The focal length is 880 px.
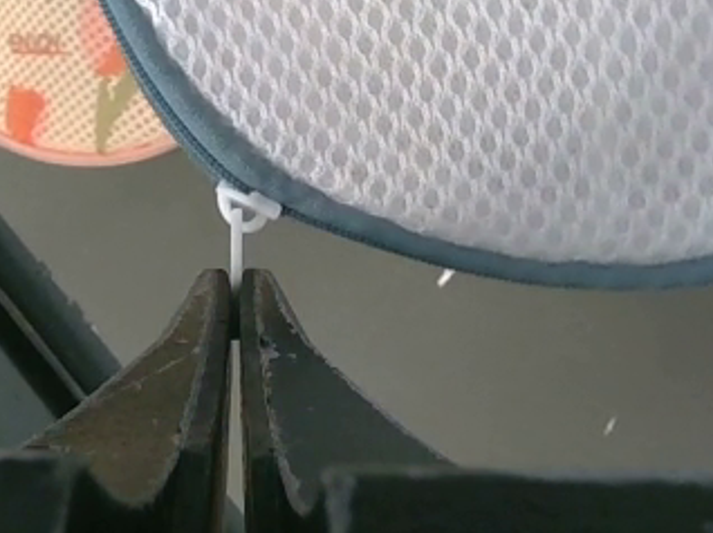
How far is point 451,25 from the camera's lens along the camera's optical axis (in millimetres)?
123

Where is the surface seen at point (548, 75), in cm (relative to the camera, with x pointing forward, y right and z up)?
(12.5, 2.7, 2.7)

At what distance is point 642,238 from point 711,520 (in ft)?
0.342

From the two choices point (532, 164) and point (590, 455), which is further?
point (590, 455)

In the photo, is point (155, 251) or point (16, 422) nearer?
point (155, 251)

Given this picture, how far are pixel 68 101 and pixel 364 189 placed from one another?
0.162 m

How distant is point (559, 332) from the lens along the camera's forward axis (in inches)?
10.41

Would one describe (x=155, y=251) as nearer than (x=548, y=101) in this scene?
No

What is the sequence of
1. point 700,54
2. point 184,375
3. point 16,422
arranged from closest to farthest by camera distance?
point 184,375 < point 700,54 < point 16,422

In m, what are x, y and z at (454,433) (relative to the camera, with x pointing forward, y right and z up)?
(0.283, 0.029, -0.051)

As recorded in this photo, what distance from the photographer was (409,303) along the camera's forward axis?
27.9 cm

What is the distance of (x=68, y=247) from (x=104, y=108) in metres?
0.084

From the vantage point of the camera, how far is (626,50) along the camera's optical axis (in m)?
0.124

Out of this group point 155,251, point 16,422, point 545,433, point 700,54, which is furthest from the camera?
point 16,422

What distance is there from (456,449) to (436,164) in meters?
0.171

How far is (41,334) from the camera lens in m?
0.352

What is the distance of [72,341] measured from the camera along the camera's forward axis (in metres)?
0.345

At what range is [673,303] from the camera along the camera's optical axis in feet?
0.823

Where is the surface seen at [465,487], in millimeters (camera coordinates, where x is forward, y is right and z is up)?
(35, 4, -8)

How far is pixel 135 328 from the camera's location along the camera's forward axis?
320mm

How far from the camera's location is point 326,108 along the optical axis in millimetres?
128

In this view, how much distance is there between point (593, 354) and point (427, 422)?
0.185ft

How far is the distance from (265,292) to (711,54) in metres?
0.070
